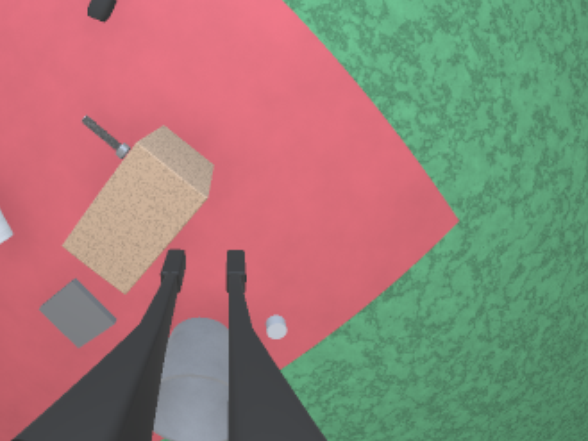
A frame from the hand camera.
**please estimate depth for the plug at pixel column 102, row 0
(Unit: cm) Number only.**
23.3

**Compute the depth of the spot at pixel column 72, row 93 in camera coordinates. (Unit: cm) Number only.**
26.8

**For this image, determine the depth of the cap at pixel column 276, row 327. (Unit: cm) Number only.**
35.5

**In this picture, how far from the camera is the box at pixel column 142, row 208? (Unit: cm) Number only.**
21.5

